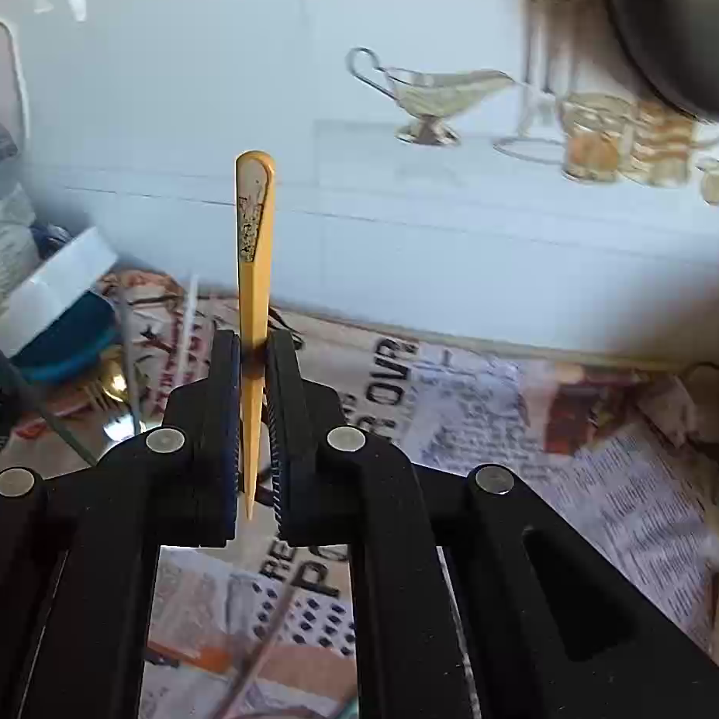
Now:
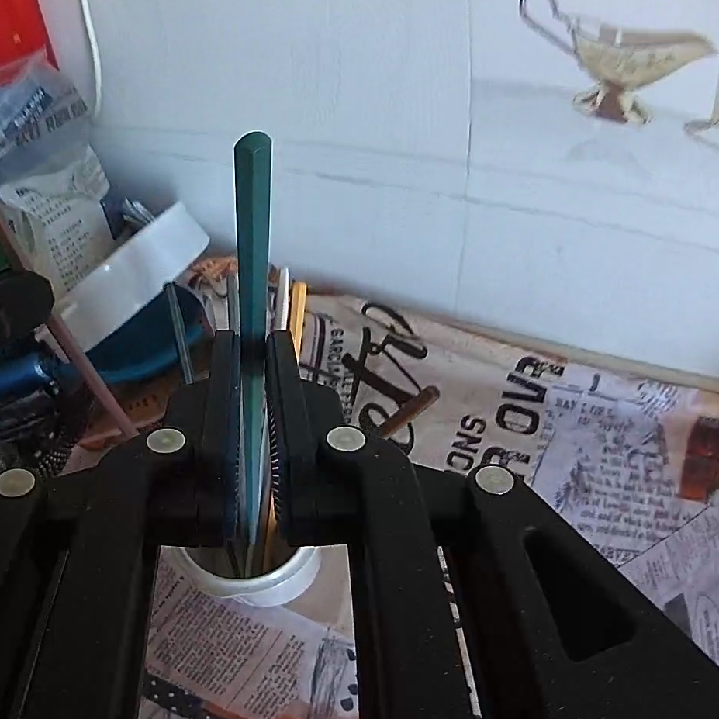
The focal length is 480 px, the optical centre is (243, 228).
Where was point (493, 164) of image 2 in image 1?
[336, 185]
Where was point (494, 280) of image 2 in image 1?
[350, 278]
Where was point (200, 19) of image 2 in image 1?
[109, 78]
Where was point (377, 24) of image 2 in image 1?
[241, 82]
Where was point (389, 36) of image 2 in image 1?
[251, 91]
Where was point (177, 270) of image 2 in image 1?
[90, 281]
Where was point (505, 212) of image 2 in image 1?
[350, 223]
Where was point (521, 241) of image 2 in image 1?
[367, 245]
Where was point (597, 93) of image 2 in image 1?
[415, 125]
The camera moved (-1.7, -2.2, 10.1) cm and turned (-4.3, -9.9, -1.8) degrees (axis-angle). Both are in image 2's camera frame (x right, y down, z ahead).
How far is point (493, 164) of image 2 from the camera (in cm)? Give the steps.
In image 1: (336, 185)
Lens distortion: too large to triangulate
Depth by eye ≈ 29.6 cm
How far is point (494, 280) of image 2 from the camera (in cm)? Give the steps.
In image 1: (350, 278)
Lens distortion: too large to triangulate
Depth by eye ≈ 34.8 cm
